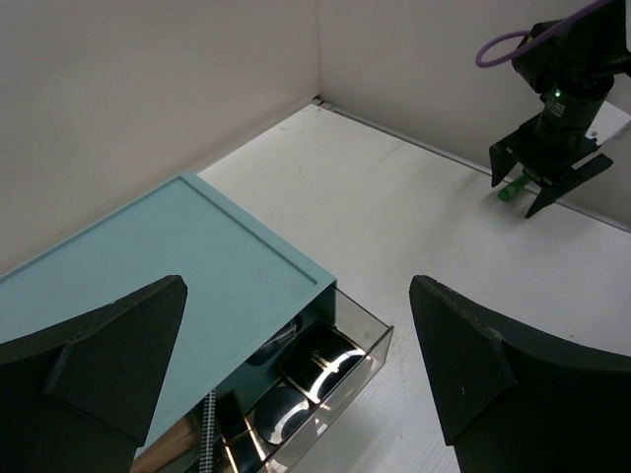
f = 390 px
[INFO] point (246, 160) distance from lens (mm): 723
[INFO] point (359, 366) depth estimate (mm): 298
[INFO] distance from camera to point (265, 439) (mm): 291
[INFO] nearest pick (point (342, 89), point (46, 242)): point (46, 242)
[INFO] point (522, 49) z-depth (mm): 465
[INFO] distance from camera to point (125, 118) (mm): 582
[INFO] point (265, 439) distance from point (246, 160) (mm): 536
